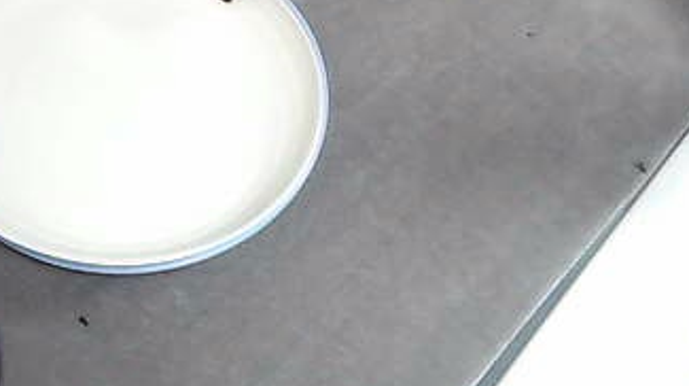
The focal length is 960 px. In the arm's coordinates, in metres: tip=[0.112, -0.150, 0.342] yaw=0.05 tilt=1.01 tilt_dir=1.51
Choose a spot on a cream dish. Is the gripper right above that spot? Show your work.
Cream dish: pixel (100, 96)
Spot straight below the gripper: below the image
Error right in the image ≈ -0.089 m
Error up in the image ≈ 0.264 m
Image right, in the arm's axes = (cos(yaw), sin(yaw)) = (cos(0.05), sin(0.05)) = (0.999, 0.050)
Image up, in the arm's axes = (-sin(yaw), cos(yaw)) = (-0.050, 0.999)
Move = error right × image right + error up × image up = -0.089 × (0.999, 0.050) + 0.264 × (-0.050, 0.999) = (-0.102, 0.259) m
New position = tip + move = (0.112, -0.150) + (-0.102, 0.259) = (0.010, 0.109) m
Distance to move = √((-0.102)² + 0.259²) = 0.278 m
Lined up (within 0.02 m)? 0.278 ≥ 0.02, so no
